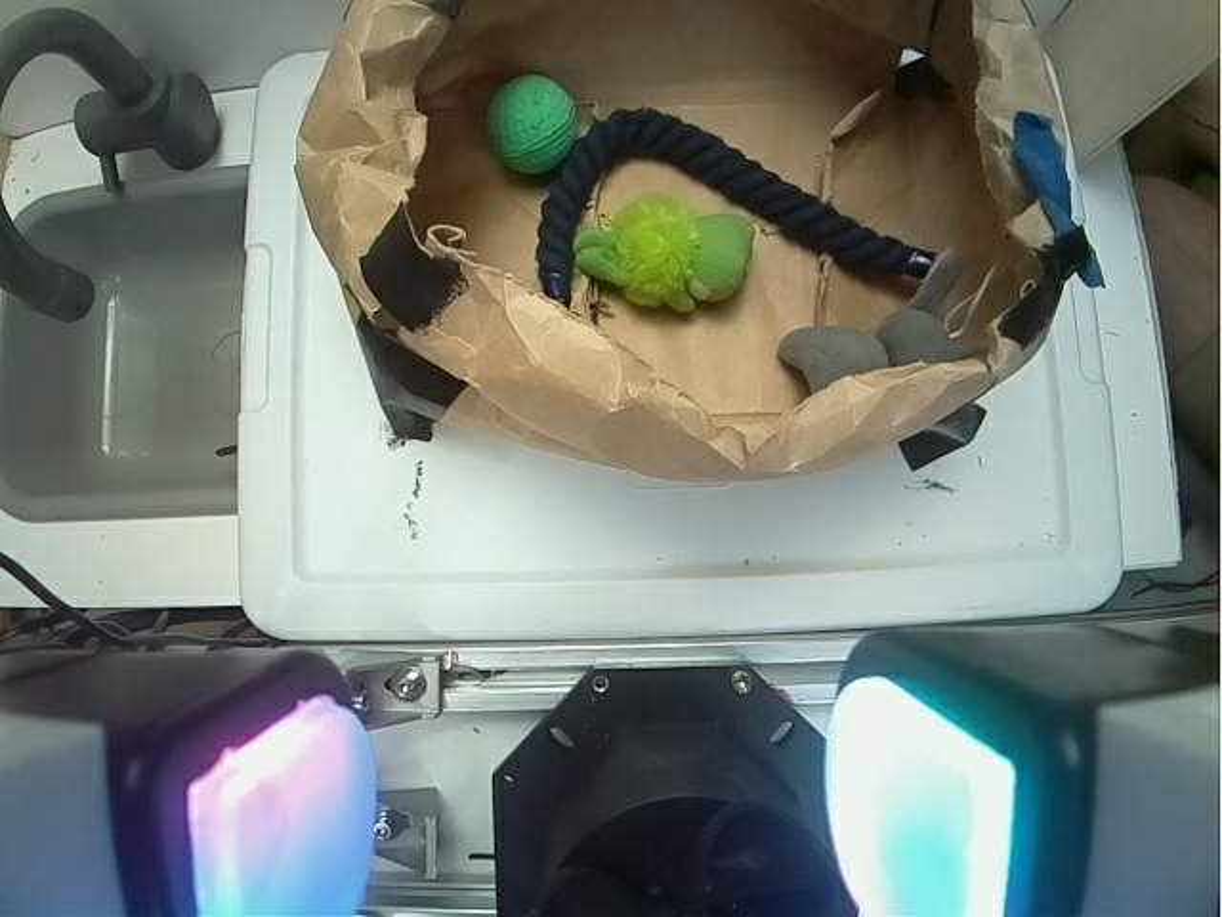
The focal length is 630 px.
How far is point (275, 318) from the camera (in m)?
0.301
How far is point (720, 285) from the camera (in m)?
0.263
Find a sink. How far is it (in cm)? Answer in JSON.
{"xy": [115, 362], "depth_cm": 37.0}
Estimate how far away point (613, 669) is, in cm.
27.2
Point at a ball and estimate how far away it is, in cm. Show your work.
Position in the image: (535, 123)
Endpoints: (532, 75), (532, 174)
Apparent size = 174 - 75 = 99 px
Physical size ≈ 4.1 cm
Distance from the camera = focal length · physical size / apparent size = 630 · 4.1 / 99 = 26.1 cm
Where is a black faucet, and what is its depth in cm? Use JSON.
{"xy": [115, 115], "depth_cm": 29.0}
